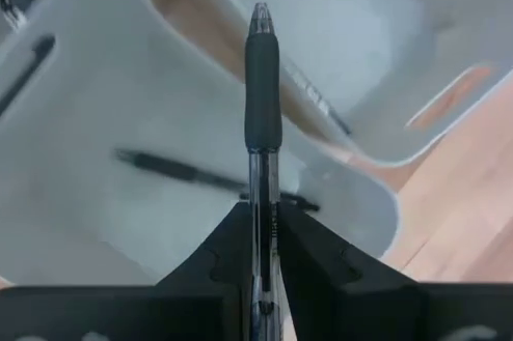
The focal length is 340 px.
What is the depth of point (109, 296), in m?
0.035
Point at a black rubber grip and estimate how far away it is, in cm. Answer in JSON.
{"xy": [262, 106], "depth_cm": 9.6}
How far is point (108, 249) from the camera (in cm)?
22.0
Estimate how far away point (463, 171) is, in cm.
25.5
